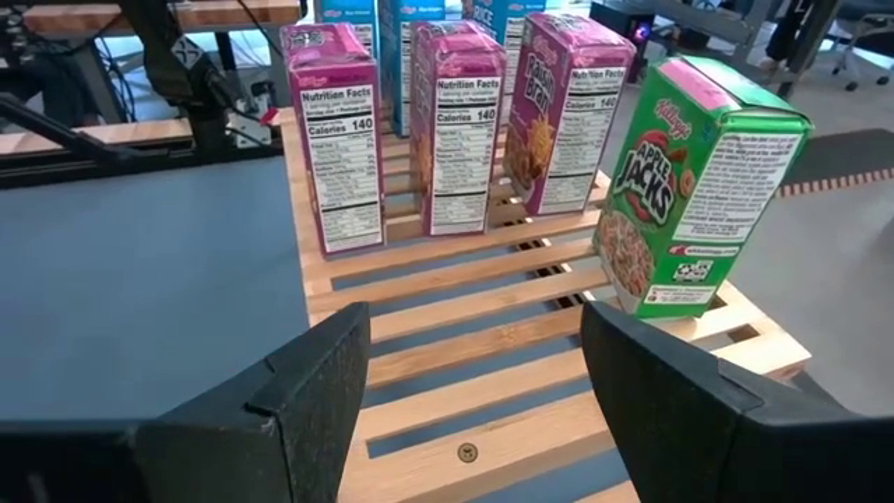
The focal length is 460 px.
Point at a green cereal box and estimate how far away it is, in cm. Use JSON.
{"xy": [715, 140], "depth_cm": 18.6}
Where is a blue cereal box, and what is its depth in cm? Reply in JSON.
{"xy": [507, 30], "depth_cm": 38.3}
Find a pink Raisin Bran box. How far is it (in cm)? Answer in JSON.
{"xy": [576, 56], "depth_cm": 25.0}
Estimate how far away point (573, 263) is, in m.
0.302
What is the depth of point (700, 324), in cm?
26.1
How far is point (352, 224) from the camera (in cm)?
28.1
